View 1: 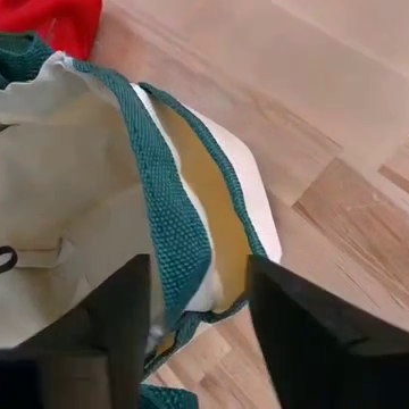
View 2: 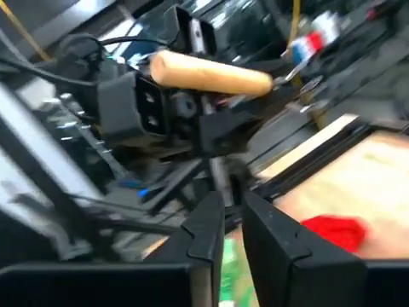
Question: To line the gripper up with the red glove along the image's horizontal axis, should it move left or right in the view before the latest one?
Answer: Left

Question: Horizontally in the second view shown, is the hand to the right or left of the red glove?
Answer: Left

